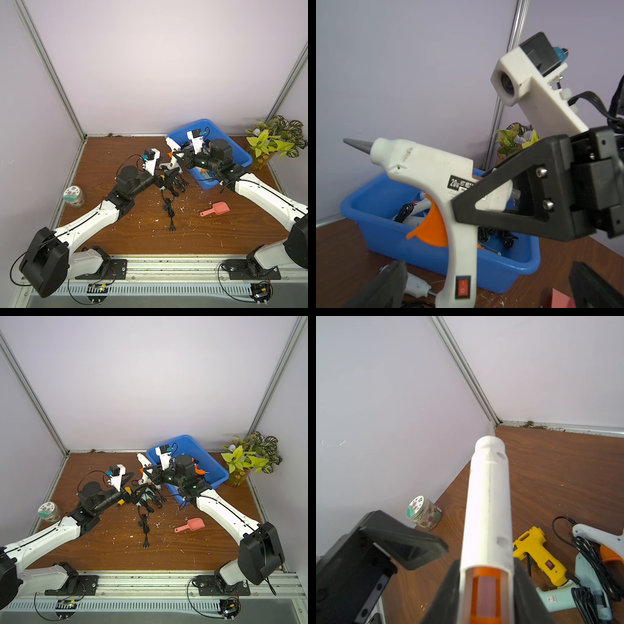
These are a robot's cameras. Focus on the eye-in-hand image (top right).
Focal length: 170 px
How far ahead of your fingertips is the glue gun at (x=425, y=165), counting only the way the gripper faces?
0.047 meters
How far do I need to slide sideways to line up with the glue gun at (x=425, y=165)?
Left by 0.042 meters
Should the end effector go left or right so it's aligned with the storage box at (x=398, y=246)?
Left
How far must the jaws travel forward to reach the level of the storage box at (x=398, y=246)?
0.181 meters
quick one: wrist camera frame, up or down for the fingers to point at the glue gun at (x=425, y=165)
Up
